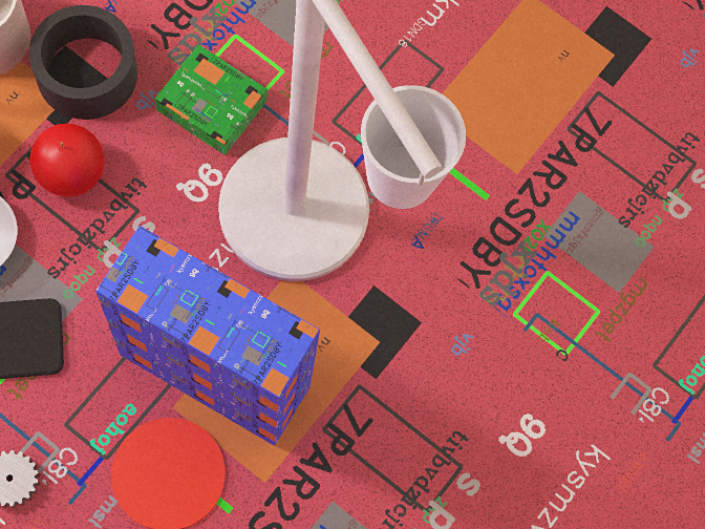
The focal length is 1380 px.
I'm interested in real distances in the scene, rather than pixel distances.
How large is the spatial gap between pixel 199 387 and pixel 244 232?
0.173m

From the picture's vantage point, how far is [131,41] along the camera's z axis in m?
1.310

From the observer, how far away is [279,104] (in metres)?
1.353

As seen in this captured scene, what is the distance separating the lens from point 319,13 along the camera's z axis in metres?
0.925

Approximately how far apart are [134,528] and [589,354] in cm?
44.8

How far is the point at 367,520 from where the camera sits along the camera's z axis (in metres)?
1.237

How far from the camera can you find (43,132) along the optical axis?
127.3cm

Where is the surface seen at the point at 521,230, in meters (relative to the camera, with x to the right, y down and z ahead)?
(0.163, -0.033, 1.331)

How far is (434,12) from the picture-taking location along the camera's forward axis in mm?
1396

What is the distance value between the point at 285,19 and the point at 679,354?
1.660 feet

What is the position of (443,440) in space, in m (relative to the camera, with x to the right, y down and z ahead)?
(0.083, 0.161, 1.263)

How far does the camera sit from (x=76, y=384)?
49.43 inches

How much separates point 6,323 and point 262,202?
26.1cm

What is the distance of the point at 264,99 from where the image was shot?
1.341m

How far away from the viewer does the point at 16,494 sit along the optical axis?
1.207m

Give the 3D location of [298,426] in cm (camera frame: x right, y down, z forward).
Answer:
(-4.9, 14.8, 125.8)

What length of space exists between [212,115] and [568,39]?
1.219 ft
